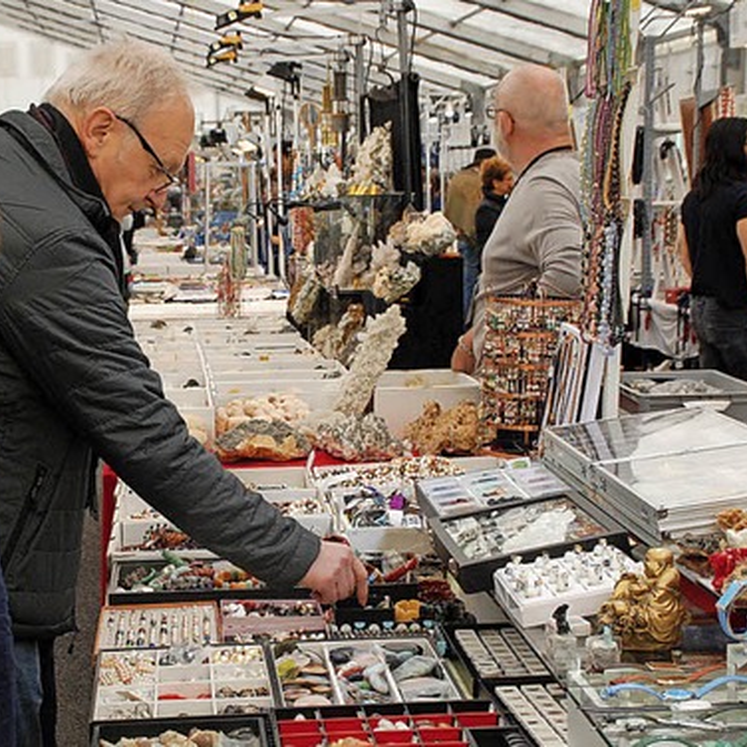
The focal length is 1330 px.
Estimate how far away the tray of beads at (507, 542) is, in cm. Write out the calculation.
Endpoints: (445, 558), (617, 524)
Physical span ≈ 32.7 cm
Span in pixels = √((617 − 445)² + (558 − 524)²) = 175 px
Depth = focal length × physical span ÷ span in pixels = 1330 × 32.7 ÷ 175 = 248.5 cm
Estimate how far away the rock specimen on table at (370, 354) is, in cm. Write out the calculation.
Endpoints: (397, 304), (344, 415)
Physical span ≈ 42.7 cm
Span in pixels = √((397 − 344)² + (415 − 304)²) = 123 px
Depth = focal length × physical span ÷ span in pixels = 1330 × 42.7 ÷ 123 = 461.7 cm
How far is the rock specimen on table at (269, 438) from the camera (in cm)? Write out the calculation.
Endpoints: (214, 441), (312, 441)
Physical span ≈ 30.6 cm
Span in pixels = 312 − 214 = 98 px
Depth = focal length × physical span ÷ span in pixels = 1330 × 30.6 ÷ 98 = 415.3 cm
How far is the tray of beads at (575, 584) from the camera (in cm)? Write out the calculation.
Endpoints: (494, 593), (640, 564)
Physical span ≈ 24.9 cm
Span in pixels = √((640 − 494)² + (593 − 564)²) = 149 px
Depth = focal length × physical span ÷ span in pixels = 1330 × 24.9 ÷ 149 = 222.3 cm
